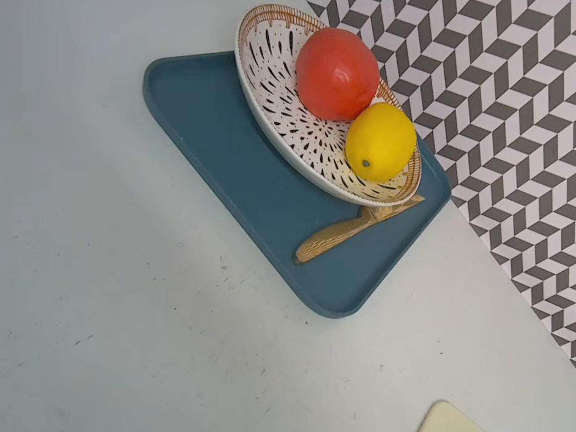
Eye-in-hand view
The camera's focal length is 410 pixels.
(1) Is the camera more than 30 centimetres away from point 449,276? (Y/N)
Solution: Y
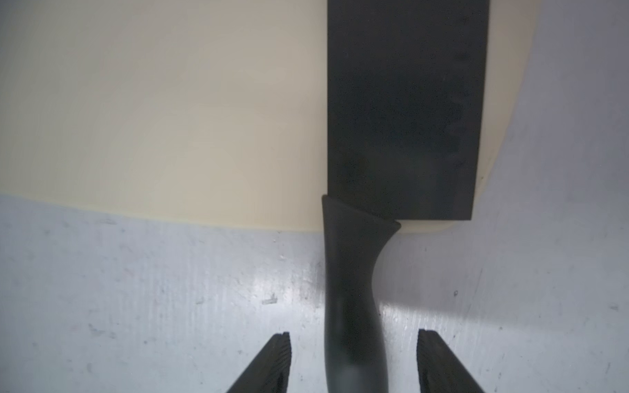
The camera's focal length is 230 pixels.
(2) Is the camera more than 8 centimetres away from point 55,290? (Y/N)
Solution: Y
